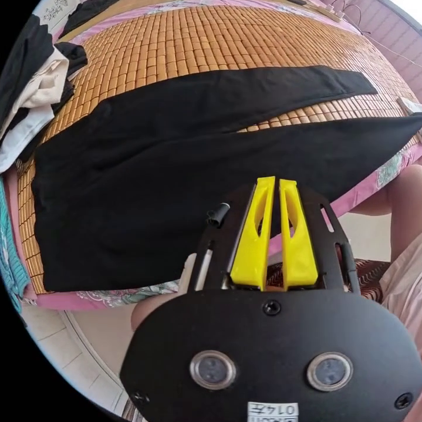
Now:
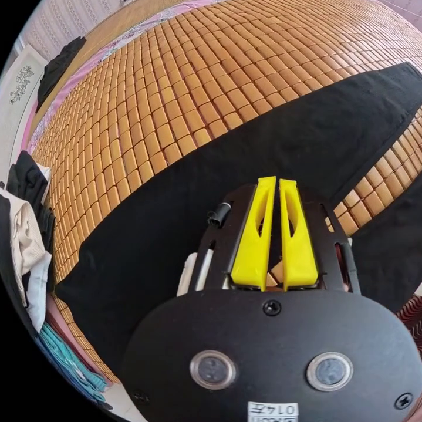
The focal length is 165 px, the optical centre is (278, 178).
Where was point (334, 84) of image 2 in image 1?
[303, 67]
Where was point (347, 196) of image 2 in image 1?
[298, 111]
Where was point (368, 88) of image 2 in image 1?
[323, 74]
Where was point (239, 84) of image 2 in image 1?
[250, 53]
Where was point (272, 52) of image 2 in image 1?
[272, 44]
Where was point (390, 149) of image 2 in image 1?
[330, 102]
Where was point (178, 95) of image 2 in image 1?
[213, 47]
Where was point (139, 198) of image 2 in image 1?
[176, 82]
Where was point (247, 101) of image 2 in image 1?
[253, 61]
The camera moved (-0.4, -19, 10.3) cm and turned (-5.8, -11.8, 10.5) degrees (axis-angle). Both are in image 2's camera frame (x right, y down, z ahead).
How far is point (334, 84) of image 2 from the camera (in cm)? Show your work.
Same point in image 1: (303, 67)
Lens distortion: too large to triangulate
Depth by eye: about 21.0 cm
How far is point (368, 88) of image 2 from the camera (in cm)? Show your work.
Same point in image 1: (323, 74)
Lens distortion: too large to triangulate
Depth by eye: about 21.1 cm
